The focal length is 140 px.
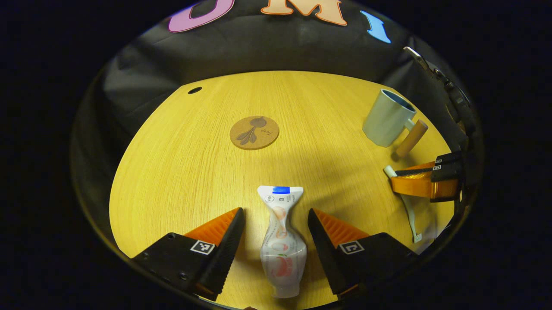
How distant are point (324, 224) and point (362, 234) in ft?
0.120

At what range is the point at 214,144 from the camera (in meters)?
0.217

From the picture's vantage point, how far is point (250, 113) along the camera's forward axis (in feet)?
0.888

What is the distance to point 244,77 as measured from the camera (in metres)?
0.419

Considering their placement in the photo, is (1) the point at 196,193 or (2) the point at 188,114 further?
(2) the point at 188,114

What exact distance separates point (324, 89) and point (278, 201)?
389 mm

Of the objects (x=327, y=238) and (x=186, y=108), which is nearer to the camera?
(x=327, y=238)

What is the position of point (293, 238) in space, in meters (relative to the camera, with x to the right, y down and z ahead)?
(0.017, 0.089, 0.112)

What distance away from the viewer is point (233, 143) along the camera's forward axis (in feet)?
0.705

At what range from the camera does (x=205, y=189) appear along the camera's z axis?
16.7 centimetres

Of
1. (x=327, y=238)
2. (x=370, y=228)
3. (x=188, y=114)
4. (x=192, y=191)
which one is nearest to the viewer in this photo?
(x=327, y=238)

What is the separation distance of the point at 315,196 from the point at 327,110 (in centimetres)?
22.0

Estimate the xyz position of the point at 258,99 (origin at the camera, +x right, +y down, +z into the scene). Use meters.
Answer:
(-0.042, -0.162, 0.309)

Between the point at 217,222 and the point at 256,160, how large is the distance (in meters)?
0.114

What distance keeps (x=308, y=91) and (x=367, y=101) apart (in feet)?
0.618

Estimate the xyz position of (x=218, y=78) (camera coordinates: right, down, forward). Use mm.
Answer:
(-226, -363, 430)

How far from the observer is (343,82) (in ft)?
1.327

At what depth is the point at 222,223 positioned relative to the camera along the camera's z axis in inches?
4.15

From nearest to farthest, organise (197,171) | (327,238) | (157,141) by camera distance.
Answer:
(327,238) < (197,171) < (157,141)

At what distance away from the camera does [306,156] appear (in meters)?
0.197

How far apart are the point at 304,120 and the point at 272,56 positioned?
1.308ft

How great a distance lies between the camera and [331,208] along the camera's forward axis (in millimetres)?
149

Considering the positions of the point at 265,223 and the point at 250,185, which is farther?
the point at 250,185
